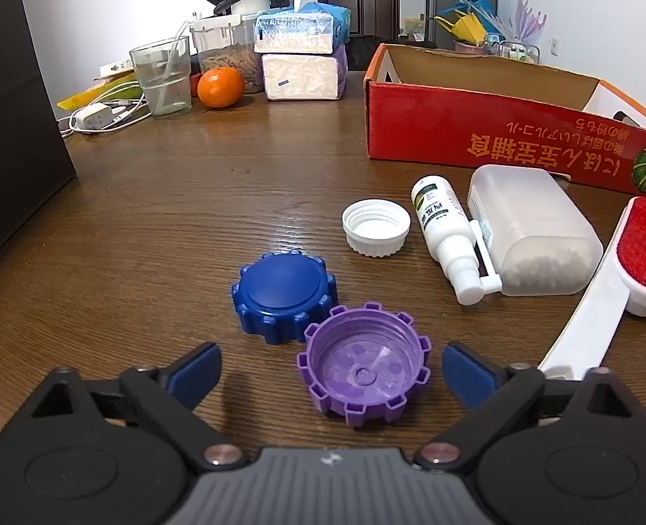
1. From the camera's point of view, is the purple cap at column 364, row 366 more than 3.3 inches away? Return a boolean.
true
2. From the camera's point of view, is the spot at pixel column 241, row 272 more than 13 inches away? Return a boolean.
false
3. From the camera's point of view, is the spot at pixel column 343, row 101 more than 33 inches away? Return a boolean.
false
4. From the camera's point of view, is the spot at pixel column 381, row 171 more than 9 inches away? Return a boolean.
true
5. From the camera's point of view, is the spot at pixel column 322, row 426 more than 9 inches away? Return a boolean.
false
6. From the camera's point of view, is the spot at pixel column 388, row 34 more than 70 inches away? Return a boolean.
true
